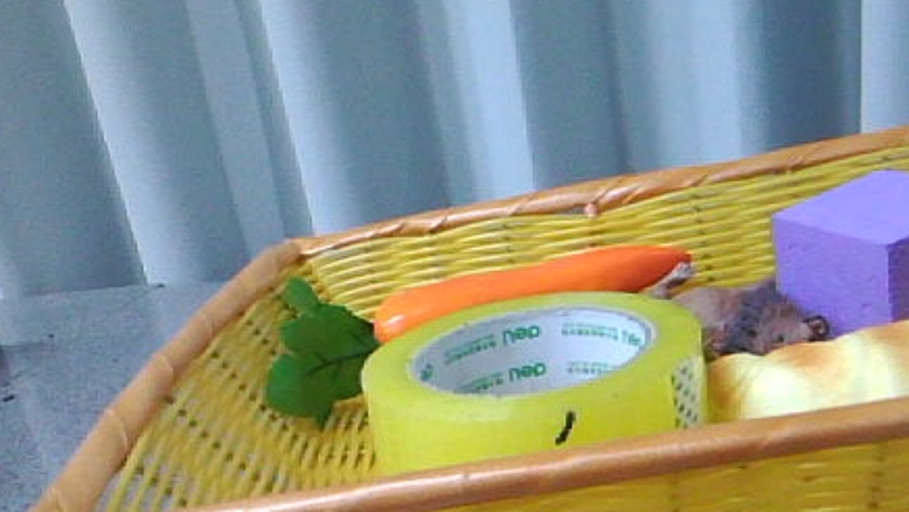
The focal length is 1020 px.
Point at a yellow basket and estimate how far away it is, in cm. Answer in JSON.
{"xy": [240, 510], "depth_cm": 22.6}
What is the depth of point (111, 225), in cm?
76.2
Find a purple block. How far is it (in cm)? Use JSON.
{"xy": [897, 244], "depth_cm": 35.5}
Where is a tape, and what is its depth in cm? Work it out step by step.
Position in the image: (452, 400)
Edge pixels: (367, 399), (700, 349)
Size in pixels = √((700 - 367)² + (399 - 349)²) = 337 px
True size ≈ 10.2 cm
Distance = focal length · true size / size in pixels = 1020 · 10.2 / 337 = 30.9 cm
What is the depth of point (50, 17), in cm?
71.1
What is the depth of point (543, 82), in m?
0.664
